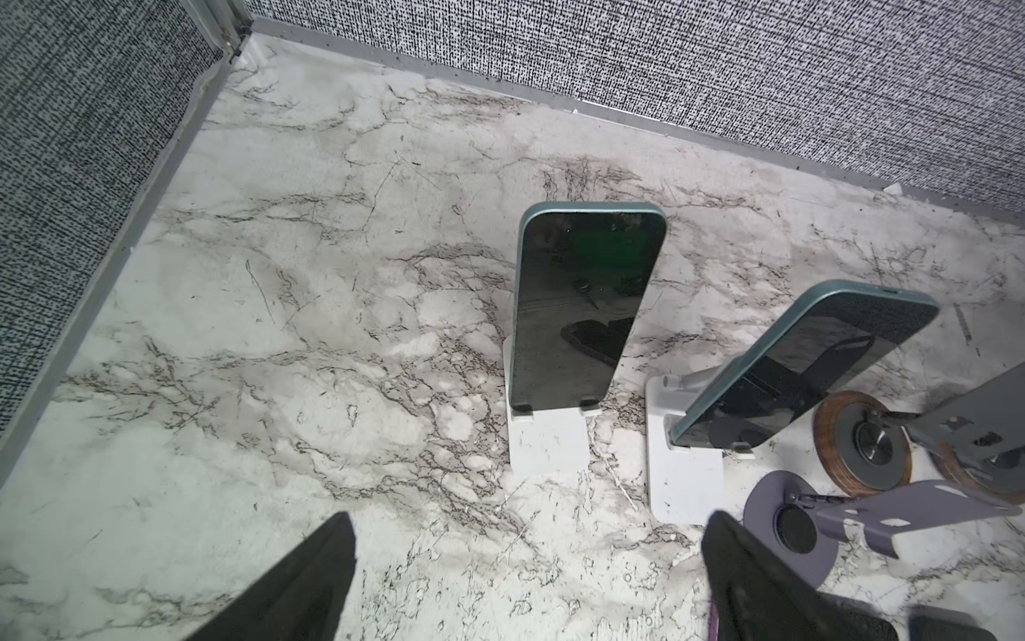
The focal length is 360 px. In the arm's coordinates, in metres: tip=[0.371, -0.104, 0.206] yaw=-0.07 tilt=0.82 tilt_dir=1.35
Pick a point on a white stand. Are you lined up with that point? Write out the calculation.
White stand: at (550, 448)
Going straight down, the gripper lands at: (483, 483)
Error right in the picture ~ 0.051 m
Error up in the picture ~ 0.025 m
Picture right, in the arm's axes = (cos(yaw), sin(yaw)) = (cos(-0.07), sin(-0.07)) = (0.998, -0.070)
Picture up, in the arm's axes = (-sin(yaw), cos(yaw)) = (0.070, 0.998)
Move = error right * picture right + error up * picture up = 0.051 * (0.998, -0.070) + 0.025 * (0.070, 0.998) = (0.053, 0.021) m
Target = tip + move = (0.371, -0.104) + (0.053, 0.021) = (0.424, -0.083) m
Distance to move = sqrt(0.053**2 + 0.021**2) = 0.057 m
Lined up (within 0.02 m)? 0.057 >= 0.02, so no
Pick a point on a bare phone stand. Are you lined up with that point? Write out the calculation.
Bare phone stand: at (795, 519)
Going straight down, the gripper lands at: (483, 483)
Error right in the picture ~ 0.259 m
Error up in the picture ~ -0.028 m
Picture right, in the arm's axes = (cos(yaw), sin(yaw)) = (cos(-0.07), sin(-0.07)) = (0.998, -0.070)
Picture up, in the arm's axes = (-sin(yaw), cos(yaw)) = (0.070, 0.998)
Move = error right * picture right + error up * picture up = 0.259 * (0.998, -0.070) + (-0.028) * (0.070, 0.998) = (0.257, -0.046) m
Target = tip + move = (0.371, -0.104) + (0.257, -0.046) = (0.628, -0.150) m
Distance to move = sqrt(0.257**2 + (-0.046)**2) = 0.261 m
Lined up (within 0.02 m)? 0.261 >= 0.02, so no
